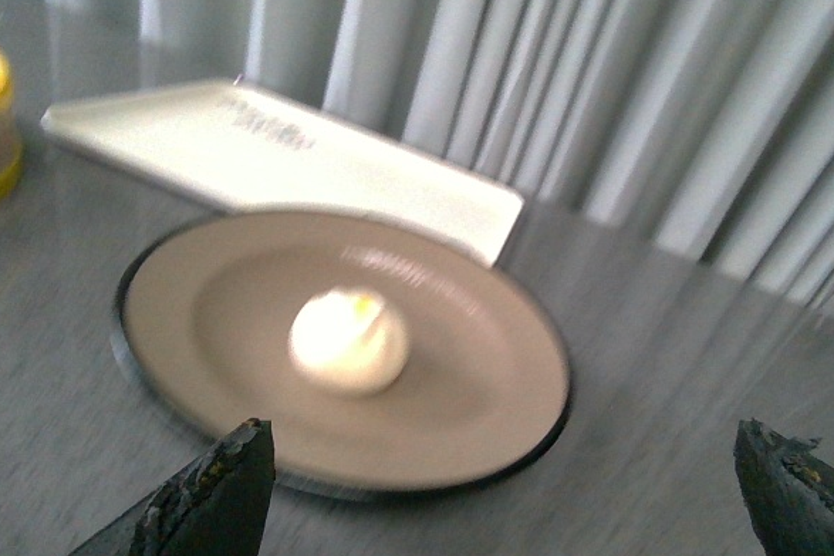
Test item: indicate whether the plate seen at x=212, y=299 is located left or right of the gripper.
Confirmed: left.

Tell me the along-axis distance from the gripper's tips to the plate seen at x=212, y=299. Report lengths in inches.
Something like 6.8 in.

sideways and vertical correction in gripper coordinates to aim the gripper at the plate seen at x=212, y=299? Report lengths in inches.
You'd move 5.0 in to the left and 2.7 in down.

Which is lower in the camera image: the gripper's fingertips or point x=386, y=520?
In the camera image, point x=386, y=520 appears lower than the gripper's fingertips.

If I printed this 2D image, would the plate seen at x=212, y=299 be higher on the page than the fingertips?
Yes.

